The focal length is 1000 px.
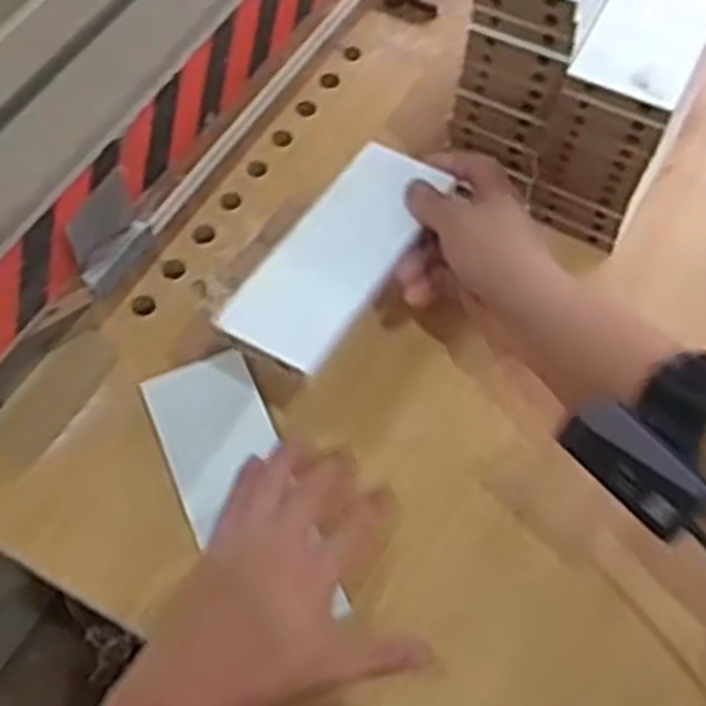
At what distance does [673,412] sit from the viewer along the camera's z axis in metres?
0.459

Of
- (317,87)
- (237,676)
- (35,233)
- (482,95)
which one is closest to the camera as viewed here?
(237,676)

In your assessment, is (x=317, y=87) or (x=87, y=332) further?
(x=317, y=87)

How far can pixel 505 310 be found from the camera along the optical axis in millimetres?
535

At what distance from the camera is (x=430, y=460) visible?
57.0 centimetres

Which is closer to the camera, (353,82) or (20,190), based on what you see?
(20,190)

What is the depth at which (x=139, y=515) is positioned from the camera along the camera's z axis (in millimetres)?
555

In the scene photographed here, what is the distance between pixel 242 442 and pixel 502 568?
0.518 feet

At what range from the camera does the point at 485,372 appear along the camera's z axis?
59.6 cm

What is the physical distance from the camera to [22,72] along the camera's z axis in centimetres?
45.2

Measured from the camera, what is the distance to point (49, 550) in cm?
54.4

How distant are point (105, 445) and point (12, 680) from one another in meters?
1.007

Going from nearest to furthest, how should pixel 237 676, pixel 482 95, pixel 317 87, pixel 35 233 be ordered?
1. pixel 237 676
2. pixel 35 233
3. pixel 482 95
4. pixel 317 87

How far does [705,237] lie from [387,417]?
247 millimetres

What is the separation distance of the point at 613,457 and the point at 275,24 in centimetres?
34.8

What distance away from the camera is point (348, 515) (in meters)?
0.527

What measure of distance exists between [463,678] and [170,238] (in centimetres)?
32.5

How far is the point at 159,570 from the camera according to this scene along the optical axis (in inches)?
21.24

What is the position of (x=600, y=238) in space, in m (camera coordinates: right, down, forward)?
(0.157, -0.072, 0.630)

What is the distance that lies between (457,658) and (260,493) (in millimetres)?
132

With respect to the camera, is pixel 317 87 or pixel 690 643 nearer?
pixel 690 643

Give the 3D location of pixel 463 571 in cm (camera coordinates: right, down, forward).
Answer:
(5.9, 11.6, 53.0)

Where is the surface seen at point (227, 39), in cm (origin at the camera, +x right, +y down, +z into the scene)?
(-7.3, -18.3, 58.4)
